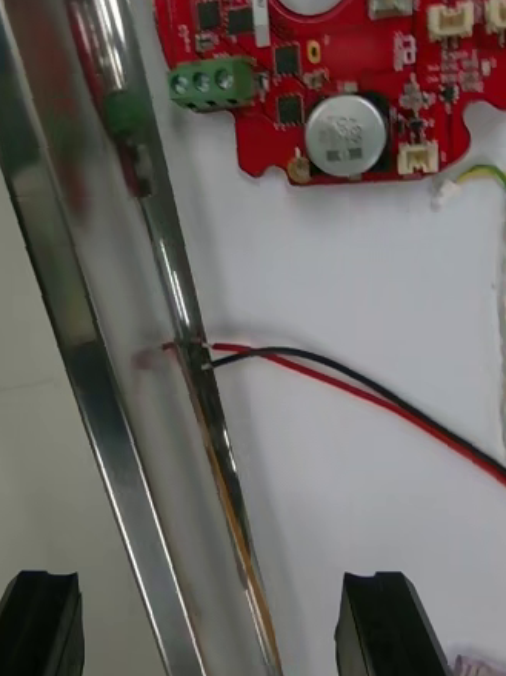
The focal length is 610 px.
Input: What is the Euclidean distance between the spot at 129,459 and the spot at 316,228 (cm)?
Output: roughly 7.1 centimetres
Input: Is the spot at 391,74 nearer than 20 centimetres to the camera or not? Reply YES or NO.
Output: YES
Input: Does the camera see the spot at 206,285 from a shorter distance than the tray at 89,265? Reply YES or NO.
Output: NO
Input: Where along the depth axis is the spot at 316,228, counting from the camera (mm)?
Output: Depth: 149 millimetres.
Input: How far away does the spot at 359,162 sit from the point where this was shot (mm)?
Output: Looks like 119 millimetres.
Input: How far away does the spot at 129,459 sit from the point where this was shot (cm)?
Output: Close to 14.2 centimetres.
